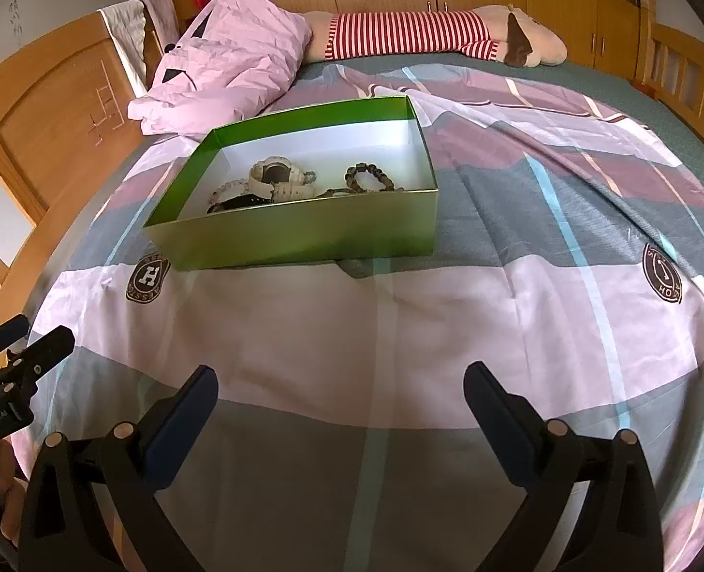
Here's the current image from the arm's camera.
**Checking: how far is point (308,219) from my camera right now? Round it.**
9 in

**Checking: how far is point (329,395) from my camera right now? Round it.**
8 in

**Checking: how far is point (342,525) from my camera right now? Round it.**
6 in

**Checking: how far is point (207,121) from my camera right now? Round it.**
18 in

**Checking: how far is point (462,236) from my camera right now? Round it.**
10 in

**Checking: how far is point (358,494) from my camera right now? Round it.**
6 in

